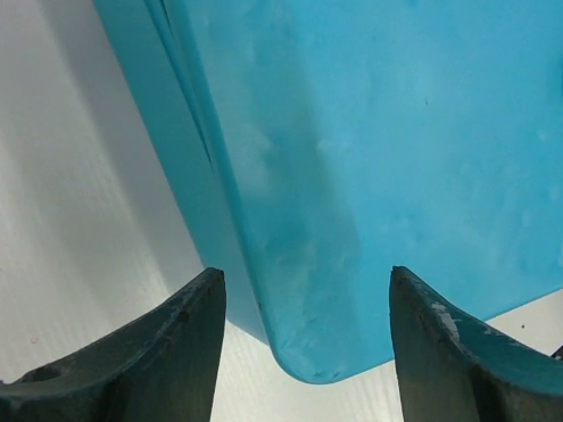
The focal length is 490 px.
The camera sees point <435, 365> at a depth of 3.6in.
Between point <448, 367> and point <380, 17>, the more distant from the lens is point <380, 17>.
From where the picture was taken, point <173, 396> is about 3.6in away.
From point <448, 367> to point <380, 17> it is 4.5in.
